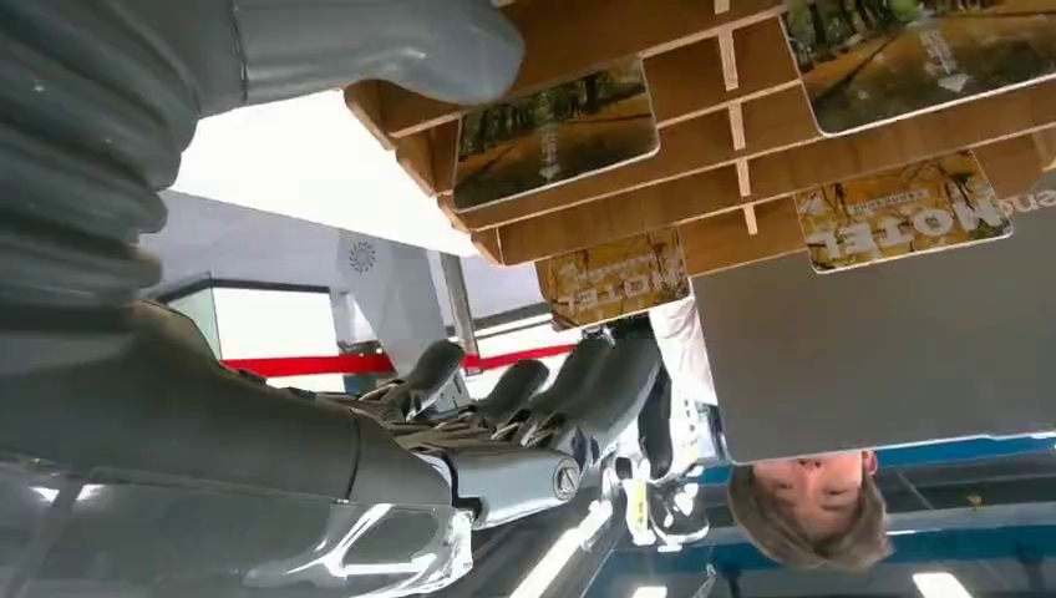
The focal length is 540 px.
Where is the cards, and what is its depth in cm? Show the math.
Location: (554, 131)
Edge pixels: (455, 165), (652, 101)
Size in pixels = sqrt((652 - 455)^2 + (165 - 101)^2) = 207 px
Real size: about 5.3 cm
Distance from the camera = focal length * real size / size in pixels = 540 * 5.3 / 207 = 13.8 cm
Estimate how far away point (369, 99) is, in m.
0.157
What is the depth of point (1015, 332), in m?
0.286
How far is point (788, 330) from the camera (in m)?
0.321
